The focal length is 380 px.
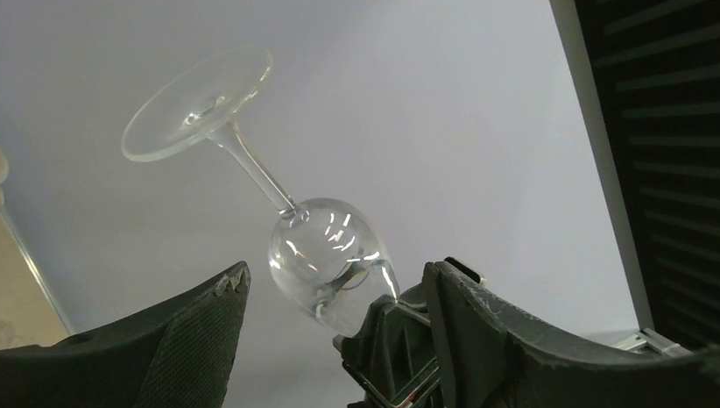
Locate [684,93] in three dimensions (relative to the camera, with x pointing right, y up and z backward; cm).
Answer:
(130.1, 44.2, -147.6)

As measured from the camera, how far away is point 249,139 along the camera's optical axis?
628 mm

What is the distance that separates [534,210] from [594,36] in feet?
5.686

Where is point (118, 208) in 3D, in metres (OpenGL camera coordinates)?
(-0.404, -0.007, -0.630)

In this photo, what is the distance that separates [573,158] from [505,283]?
249mm

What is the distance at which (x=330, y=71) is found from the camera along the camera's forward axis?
0.618m

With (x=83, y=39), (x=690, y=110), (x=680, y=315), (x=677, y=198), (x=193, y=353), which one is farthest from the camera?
(x=680, y=315)

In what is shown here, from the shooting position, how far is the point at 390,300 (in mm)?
237

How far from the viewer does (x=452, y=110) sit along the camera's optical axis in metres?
0.630

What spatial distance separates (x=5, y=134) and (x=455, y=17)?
0.748 metres

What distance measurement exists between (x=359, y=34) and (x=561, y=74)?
1.129ft

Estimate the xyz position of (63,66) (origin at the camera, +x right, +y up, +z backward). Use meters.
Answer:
(-0.471, 0.218, -0.599)

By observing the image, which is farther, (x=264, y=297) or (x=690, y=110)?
(x=690, y=110)

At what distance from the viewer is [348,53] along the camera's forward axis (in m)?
0.614

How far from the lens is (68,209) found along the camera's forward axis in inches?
24.62

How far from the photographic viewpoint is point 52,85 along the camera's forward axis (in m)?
0.601

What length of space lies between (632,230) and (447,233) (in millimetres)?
1923

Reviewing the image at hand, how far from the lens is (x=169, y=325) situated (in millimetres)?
86

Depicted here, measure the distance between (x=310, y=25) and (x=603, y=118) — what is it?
1.983 meters

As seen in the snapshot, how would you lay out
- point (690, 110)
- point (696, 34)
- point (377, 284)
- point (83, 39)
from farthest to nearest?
point (690, 110) > point (696, 34) > point (83, 39) > point (377, 284)

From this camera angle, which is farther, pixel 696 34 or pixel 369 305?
pixel 696 34

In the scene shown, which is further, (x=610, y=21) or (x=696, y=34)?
(x=610, y=21)

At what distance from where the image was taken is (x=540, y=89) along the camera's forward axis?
62.9 centimetres
